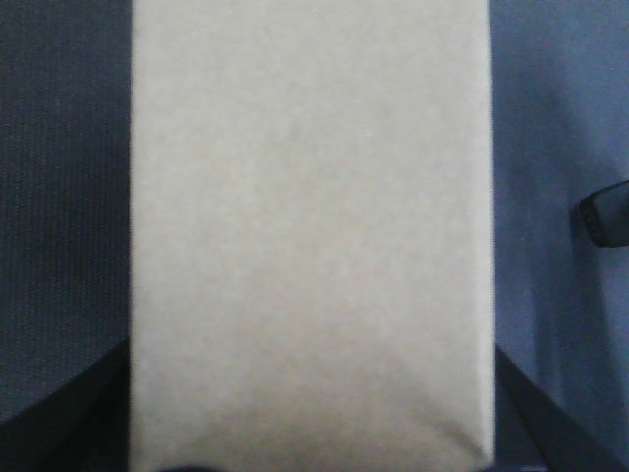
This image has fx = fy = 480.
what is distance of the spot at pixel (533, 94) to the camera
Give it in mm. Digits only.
399
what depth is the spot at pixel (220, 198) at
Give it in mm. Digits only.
74
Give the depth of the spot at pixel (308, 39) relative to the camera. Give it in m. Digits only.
0.074
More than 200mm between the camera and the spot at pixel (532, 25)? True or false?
True.
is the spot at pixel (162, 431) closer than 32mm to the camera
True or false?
False.
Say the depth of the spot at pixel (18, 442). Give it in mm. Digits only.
62
